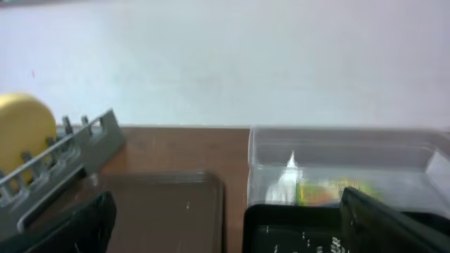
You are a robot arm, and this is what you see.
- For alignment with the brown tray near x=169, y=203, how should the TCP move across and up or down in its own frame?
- Shift 94 mm to the left and 218 mm down.
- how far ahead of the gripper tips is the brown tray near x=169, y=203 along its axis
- Around 232 mm to go.
